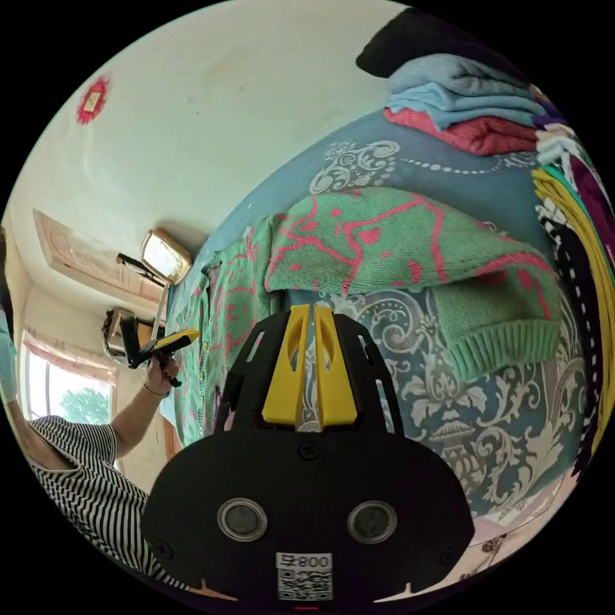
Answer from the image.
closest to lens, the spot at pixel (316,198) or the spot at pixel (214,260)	The spot at pixel (316,198).
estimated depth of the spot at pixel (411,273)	17.3cm.
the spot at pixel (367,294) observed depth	23.2cm.
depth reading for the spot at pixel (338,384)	7.1cm.
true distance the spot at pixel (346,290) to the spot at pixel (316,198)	20.3cm.
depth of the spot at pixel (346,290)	23.6cm.
